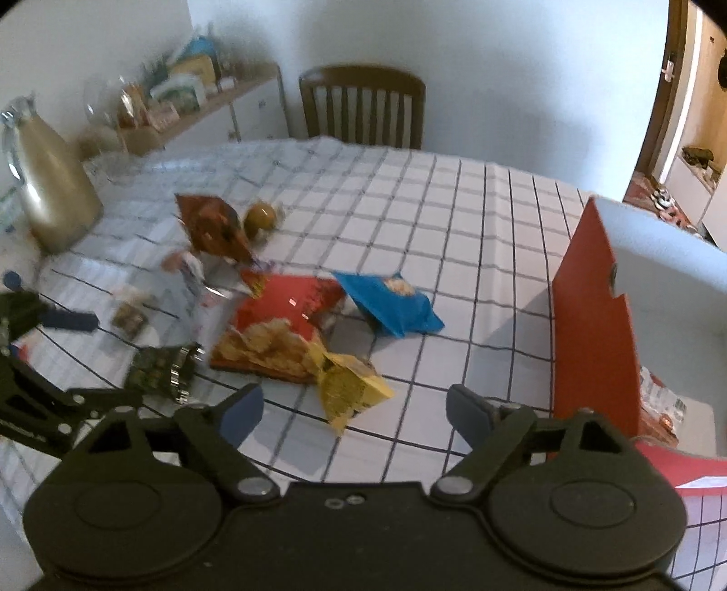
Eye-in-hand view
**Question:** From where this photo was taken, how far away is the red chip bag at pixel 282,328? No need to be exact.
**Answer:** 23 centimetres.

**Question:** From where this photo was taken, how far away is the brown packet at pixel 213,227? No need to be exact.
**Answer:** 30 centimetres.

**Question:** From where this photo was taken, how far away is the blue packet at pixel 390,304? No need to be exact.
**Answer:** 24 centimetres.

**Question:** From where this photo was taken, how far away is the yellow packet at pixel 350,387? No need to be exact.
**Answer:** 21 centimetres.

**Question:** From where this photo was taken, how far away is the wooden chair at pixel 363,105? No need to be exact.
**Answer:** 99 centimetres.

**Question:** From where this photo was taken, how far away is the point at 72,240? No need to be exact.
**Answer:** 42 centimetres.

